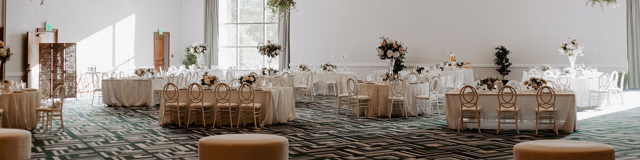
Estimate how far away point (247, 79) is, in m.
8.414
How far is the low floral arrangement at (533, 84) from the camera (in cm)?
769.5
